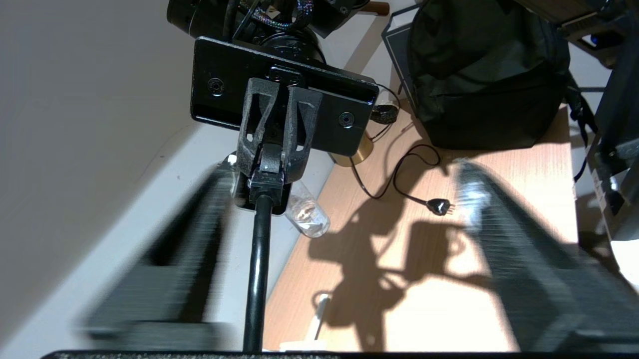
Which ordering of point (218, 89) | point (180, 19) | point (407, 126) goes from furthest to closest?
point (407, 126) → point (180, 19) → point (218, 89)

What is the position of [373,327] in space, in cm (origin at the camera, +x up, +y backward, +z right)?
(-24.4, -55.4, 9.2)

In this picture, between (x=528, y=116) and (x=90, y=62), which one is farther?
(x=528, y=116)

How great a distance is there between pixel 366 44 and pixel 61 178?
85.1 centimetres

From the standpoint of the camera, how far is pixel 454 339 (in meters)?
0.48

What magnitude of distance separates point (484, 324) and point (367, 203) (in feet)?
1.19

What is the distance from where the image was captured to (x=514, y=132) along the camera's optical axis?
64.3 cm

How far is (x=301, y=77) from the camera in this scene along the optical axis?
0.640 ft

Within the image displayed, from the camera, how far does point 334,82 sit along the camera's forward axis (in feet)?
0.66

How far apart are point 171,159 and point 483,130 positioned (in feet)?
2.02

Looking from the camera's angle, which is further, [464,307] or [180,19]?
[464,307]

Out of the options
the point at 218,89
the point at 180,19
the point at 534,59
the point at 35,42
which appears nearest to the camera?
the point at 218,89

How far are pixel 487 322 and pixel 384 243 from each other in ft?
0.78

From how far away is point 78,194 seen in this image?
17.76 inches

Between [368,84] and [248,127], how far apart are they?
0.09m

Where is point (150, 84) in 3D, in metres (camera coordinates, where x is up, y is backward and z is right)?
(0.164, -0.526, -0.276)

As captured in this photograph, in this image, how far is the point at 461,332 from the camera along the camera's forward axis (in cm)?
47.9

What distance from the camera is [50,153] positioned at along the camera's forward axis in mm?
430

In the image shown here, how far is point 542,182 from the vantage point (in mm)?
572

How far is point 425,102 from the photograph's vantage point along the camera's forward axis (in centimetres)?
72.5

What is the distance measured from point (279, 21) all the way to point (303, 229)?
22.24 inches

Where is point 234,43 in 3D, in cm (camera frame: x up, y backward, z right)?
(8.4, -19.1, -5.0)

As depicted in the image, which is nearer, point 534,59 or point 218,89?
point 218,89
